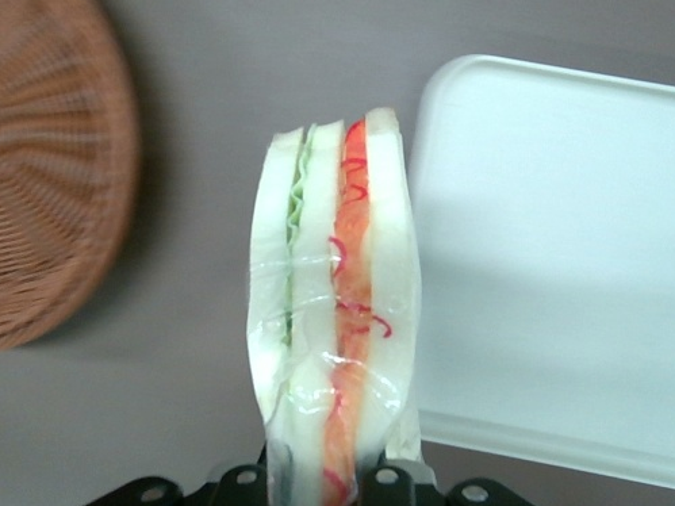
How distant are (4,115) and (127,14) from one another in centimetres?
11.0

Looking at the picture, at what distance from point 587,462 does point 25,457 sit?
44.3 centimetres

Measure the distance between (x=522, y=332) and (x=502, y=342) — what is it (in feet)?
0.052

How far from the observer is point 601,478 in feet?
1.205

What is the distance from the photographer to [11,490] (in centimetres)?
44.7

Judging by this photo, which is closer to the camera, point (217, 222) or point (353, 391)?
point (353, 391)

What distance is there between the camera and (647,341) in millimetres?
344

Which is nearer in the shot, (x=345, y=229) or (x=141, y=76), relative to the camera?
(x=345, y=229)

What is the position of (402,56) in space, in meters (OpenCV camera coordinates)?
(0.042, -0.128, 0.341)

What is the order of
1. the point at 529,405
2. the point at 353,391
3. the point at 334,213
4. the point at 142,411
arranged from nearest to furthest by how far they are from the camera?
the point at 353,391
the point at 334,213
the point at 529,405
the point at 142,411

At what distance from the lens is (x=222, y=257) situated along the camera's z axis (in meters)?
0.383

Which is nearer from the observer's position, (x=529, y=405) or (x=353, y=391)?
(x=353, y=391)

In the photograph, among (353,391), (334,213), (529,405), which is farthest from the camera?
(529,405)

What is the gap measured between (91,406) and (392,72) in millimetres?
341

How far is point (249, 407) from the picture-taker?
15.79 inches

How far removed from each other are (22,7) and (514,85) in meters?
0.322

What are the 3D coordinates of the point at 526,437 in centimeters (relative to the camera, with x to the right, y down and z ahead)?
(13.8, 13.4, 36.9)

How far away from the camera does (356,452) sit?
0.413ft

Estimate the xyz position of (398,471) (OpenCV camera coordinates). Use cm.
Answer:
(1.4, 4.9, 11.6)

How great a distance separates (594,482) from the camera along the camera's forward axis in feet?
1.209

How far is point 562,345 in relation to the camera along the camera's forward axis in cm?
35.4

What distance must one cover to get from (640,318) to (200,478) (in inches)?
13.81

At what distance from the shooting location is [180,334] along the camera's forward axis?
0.398 m
